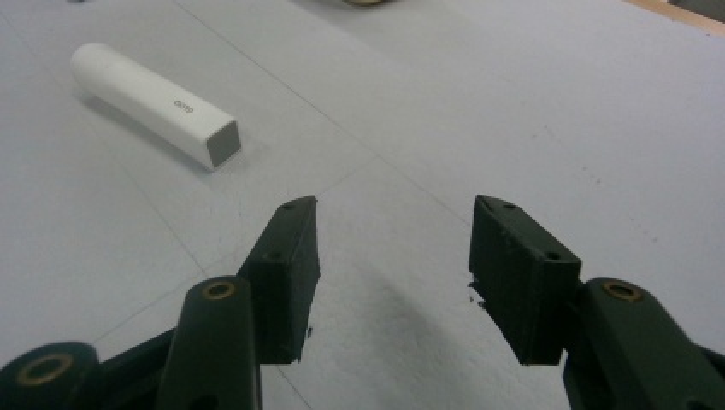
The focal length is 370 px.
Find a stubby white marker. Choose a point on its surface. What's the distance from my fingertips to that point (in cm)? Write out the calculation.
Where the fingertips would meet: pixel (391, 226), depth ≈ 11.2 cm
Stubby white marker: pixel (192, 123), depth ≈ 15.4 cm
Forward = object depth - fingertip depth = 15.4 - 11.2 = 4.2 cm
Right of the fingertips ≈ -7.9 cm
Down from the fingertips ≈ -4.0 cm
Straight-line distance = sqrt(forward^2 + right^2 + down^2) = sqrt(4.2^2 + (-7.9)^2 + (-4.0)^2) = 9.8 cm
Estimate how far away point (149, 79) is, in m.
0.167
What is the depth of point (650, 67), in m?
0.253
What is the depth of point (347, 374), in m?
0.119
